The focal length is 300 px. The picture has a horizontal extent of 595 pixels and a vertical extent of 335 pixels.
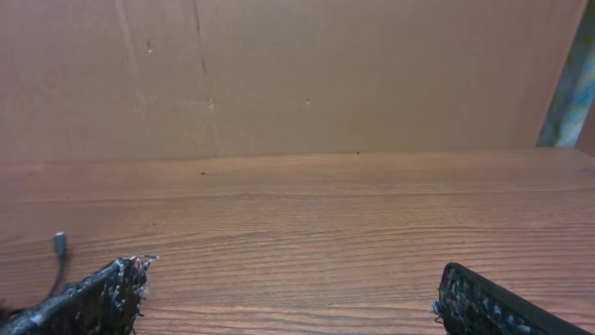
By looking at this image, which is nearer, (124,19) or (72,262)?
(72,262)

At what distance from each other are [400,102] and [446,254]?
1.080ft

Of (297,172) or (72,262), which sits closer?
(72,262)

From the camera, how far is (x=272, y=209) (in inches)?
18.00

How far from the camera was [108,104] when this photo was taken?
60.6 cm

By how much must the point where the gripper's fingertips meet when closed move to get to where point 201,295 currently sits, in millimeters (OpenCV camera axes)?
(-99, 102, 223)

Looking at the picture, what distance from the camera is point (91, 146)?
2.114 feet

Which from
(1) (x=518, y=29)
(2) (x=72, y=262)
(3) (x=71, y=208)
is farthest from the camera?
(1) (x=518, y=29)

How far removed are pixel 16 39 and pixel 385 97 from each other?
70.4 cm

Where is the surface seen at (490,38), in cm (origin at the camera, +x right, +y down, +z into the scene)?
(35.2, -22.9, 53.7)

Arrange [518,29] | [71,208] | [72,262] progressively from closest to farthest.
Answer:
[72,262]
[71,208]
[518,29]

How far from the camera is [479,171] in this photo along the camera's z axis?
53.6 centimetres

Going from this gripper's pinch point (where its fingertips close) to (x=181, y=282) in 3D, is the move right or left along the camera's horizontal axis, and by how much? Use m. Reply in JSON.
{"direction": "left", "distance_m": 0.126}

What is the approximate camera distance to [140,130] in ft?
2.061

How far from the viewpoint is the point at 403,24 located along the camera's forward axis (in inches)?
20.98

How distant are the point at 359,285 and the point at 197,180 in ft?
1.174

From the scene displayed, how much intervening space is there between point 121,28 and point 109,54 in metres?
0.056

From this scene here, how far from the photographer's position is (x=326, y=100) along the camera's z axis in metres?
0.592

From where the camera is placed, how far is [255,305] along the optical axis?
0.998ft

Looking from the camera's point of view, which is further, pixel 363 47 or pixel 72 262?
pixel 363 47

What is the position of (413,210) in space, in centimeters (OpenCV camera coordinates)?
(17.2, 6.5, 43.9)

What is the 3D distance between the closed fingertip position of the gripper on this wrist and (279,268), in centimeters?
26.8

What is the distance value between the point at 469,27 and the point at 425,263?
1.427ft

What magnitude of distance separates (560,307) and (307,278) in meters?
0.245

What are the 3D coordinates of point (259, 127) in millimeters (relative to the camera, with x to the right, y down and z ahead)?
(-72, -78, 619)

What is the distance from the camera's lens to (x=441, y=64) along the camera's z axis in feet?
1.833

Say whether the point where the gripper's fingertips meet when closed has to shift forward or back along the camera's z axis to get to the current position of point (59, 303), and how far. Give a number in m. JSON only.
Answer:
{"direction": "back", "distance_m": 0.029}
